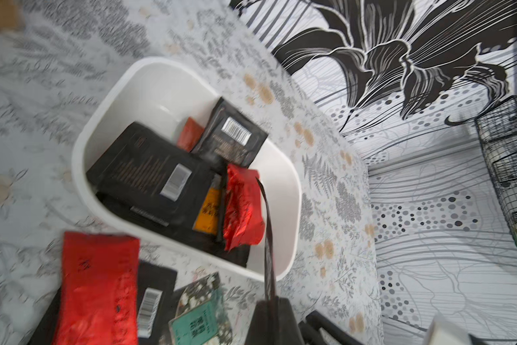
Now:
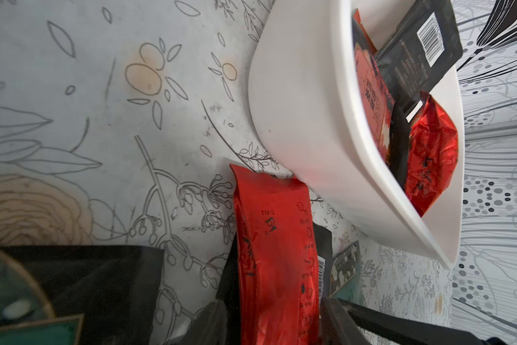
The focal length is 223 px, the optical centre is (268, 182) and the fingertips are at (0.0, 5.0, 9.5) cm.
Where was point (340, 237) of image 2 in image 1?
[194, 271]
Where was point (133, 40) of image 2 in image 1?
out of view
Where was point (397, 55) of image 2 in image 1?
[213, 143]
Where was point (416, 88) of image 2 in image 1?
[239, 158]
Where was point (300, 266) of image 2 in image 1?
[115, 293]
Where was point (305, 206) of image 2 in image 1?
[130, 253]
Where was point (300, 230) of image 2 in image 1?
[118, 269]
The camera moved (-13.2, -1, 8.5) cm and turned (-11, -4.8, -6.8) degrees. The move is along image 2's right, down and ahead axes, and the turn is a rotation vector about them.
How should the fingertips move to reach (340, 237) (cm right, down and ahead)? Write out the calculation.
Match in image 1: (194, 271)
Lens distortion: small
Without the rotation = (194, 271) rotated by (11, 4.8, 6.8) degrees = (211, 215)
Parallax in x = 211 - 340 = -129 px
Pixels from centre = 211 - 268 = -57 px
Depth = (focal length × move right - pixels from centre × move ahead) / parallax = (223 × (-13.2) - (-57) × 8.5) / (-129) = (-2943.6 - (-484.5)) / (-129) = -2459.1 / (-129) = 19.1 cm
Right of the camera ≈ 6.2 cm
Down from the camera ≈ 4.4 cm
Offset = (right, down, depth) - fingertips = (6.2, 4.4, 19.1) - (0.0, 5.0, 9.5) = (6.2, -0.6, 9.6) cm
Between the fingers? no
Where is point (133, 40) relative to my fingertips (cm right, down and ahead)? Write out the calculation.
Match in image 1: out of view, so can't triangulate
Depth by eye ≈ 8.4 cm
Right of the camera ≈ -5.2 cm
Down from the camera ≈ -5.1 cm
Offset = (right, down, depth) - fingertips = (-5.2, -5.1, 8.4) - (0.0, 5.0, 9.5) = (-5.2, -10.1, -1.1) cm
Between the fingers? no
